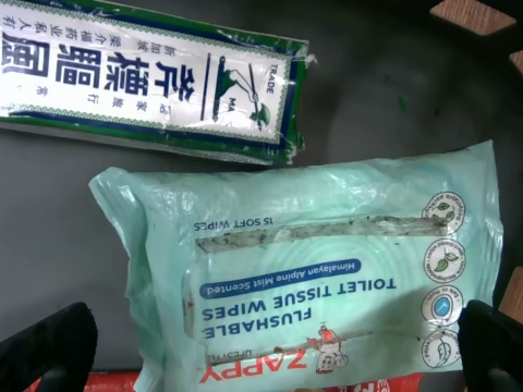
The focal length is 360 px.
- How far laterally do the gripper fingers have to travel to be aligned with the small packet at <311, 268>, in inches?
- right 0.4 in
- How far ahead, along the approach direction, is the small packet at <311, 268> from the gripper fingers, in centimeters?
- 1.4 cm
